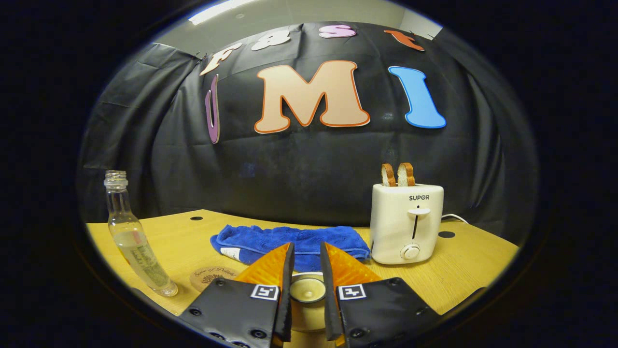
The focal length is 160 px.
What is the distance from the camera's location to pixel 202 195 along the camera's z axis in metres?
0.643

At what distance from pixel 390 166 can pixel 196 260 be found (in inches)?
19.16

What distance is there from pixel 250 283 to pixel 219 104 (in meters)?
0.757

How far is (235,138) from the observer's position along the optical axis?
532mm

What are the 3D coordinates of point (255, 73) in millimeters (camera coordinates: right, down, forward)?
(-236, -517, 487)

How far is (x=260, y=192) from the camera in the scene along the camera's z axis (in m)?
0.550

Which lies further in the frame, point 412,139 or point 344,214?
point 344,214

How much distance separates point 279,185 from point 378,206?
354mm

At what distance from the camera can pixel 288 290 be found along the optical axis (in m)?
0.065

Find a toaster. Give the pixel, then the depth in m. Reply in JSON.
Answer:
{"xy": [407, 222], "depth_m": 0.205}

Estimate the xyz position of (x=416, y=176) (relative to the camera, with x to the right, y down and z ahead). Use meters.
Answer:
(0.330, -0.007, 0.391)

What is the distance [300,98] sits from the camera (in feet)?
1.474

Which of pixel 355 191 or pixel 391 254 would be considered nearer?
pixel 391 254

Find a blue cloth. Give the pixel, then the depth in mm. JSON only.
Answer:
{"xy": [288, 237], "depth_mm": 341}

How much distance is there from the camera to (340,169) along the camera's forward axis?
18.20 inches

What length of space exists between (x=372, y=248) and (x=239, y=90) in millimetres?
769

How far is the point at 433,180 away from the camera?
37.0 cm

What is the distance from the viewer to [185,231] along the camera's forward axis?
0.352m

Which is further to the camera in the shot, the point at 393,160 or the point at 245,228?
the point at 393,160

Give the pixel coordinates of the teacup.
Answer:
(305,302)
